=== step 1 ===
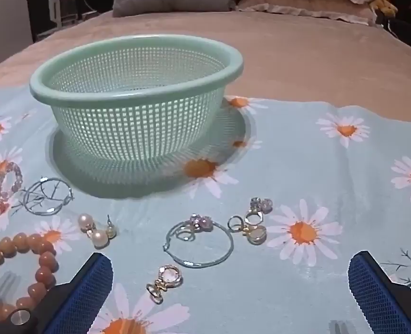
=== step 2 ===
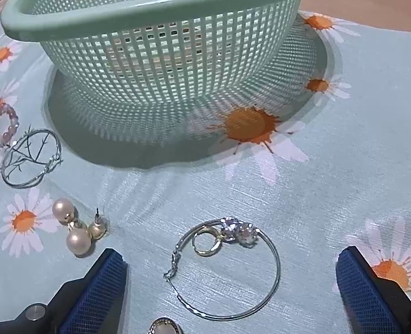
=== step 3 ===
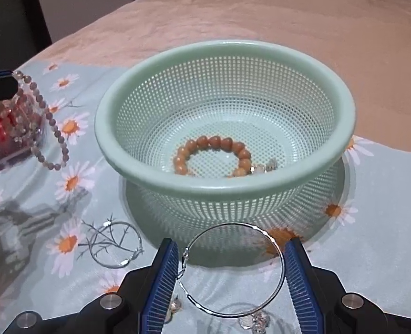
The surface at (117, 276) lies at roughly 20.9 cm from the camera.
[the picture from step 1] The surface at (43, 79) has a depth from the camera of 24.7 cm.
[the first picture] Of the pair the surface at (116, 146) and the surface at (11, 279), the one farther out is the surface at (116, 146).
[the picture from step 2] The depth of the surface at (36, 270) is 11.5 cm.
